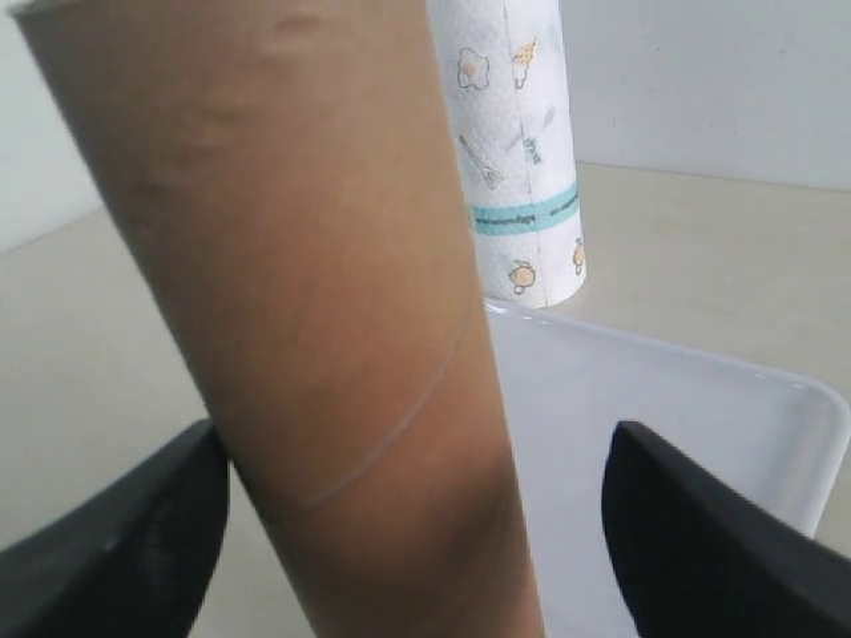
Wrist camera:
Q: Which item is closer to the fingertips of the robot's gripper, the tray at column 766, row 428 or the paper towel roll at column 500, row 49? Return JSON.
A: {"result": "tray"}
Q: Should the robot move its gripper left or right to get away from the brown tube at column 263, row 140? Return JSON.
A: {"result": "right"}
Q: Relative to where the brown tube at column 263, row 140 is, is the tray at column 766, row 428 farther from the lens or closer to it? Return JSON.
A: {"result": "farther"}
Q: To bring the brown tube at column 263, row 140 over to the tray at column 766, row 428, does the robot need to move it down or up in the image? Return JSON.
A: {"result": "down"}
